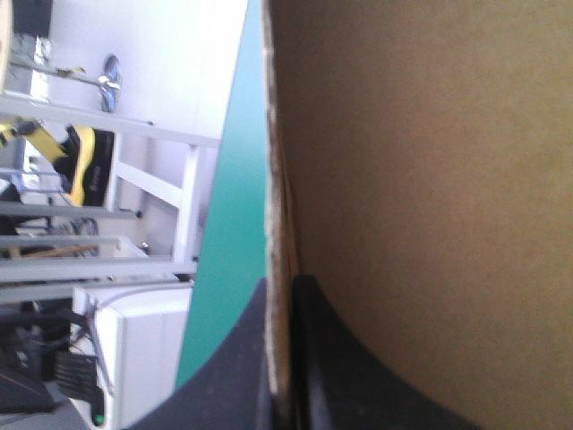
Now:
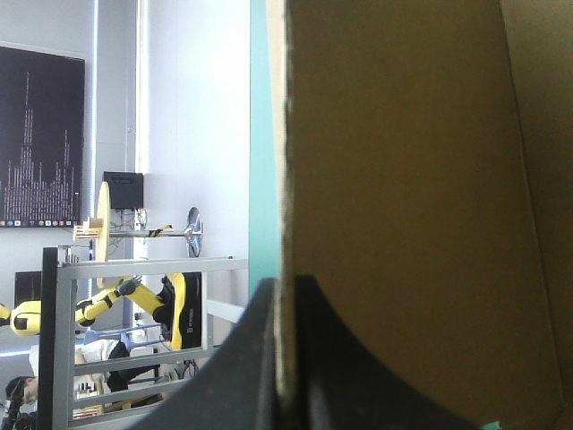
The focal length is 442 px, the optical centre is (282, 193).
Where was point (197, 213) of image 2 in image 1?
[116, 63]
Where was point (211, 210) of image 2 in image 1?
[134, 65]
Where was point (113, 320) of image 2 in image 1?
[6, 159]
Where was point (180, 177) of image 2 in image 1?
[101, 16]
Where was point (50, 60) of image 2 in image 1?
out of view
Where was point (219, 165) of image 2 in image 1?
[153, 14]
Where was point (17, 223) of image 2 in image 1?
out of view
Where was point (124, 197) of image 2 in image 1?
[26, 20]
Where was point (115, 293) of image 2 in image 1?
[12, 131]
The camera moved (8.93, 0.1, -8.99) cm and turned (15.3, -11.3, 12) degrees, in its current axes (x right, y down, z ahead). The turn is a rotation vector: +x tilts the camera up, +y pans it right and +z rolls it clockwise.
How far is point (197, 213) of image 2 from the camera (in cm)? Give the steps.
Match in image 1: (116, 63)
Lens distortion: small
With the camera's turn undone = (116, 63) rotated by (-15.3, 11.3, -12) degrees = (204, 213)
Parallax in x = 204 - 197 = 7 px, too small to triangulate
Depth ~ 355.9 cm
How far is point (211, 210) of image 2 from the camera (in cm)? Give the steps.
Match in image 1: (134, 65)
Lens distortion: small
With the camera's turn undone = (134, 65) rotated by (-15.3, 11.3, -12) degrees = (220, 211)
Parallax in x = 220 - 211 = 9 px, too small to triangulate
Depth ~ 328.6 cm
